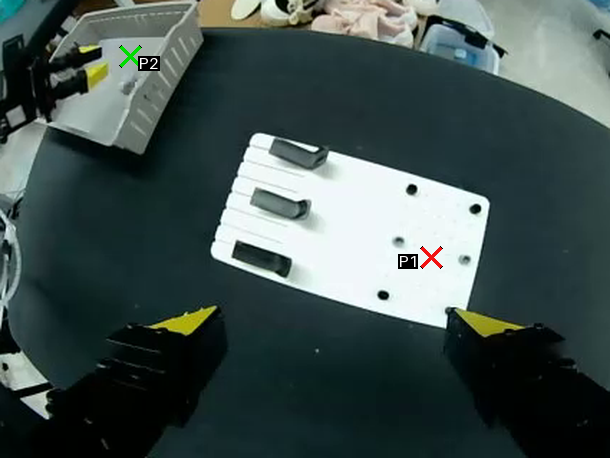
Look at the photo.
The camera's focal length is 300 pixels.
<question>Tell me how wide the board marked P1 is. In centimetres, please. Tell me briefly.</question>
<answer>Maybe 16.0 cm.</answer>
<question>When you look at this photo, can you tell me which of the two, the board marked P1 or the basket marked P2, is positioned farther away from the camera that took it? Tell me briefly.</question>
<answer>The basket is the more distant one.</answer>
